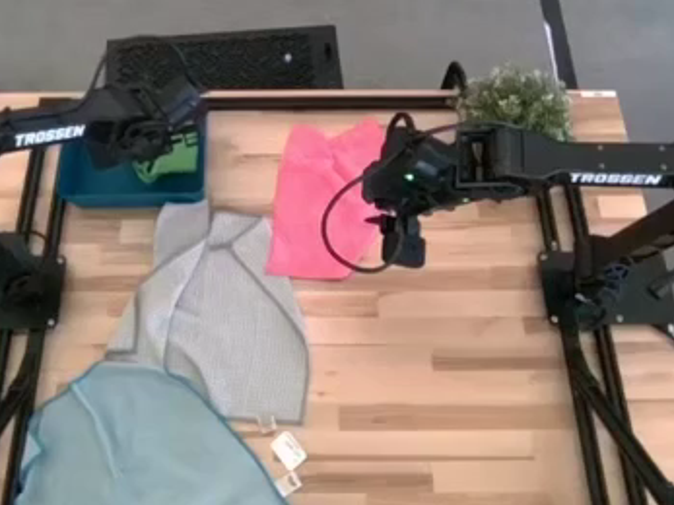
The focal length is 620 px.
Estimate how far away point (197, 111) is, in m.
0.897
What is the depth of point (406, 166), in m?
0.688
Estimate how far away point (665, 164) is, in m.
0.646
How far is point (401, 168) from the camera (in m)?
0.692
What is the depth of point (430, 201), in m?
0.768
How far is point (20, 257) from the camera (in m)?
0.898
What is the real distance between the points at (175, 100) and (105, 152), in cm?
18.1
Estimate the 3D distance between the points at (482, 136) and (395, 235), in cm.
16.9
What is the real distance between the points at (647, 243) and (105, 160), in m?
0.786
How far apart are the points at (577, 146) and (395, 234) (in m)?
0.241
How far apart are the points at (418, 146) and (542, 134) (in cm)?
13.8
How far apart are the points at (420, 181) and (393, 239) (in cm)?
11.6
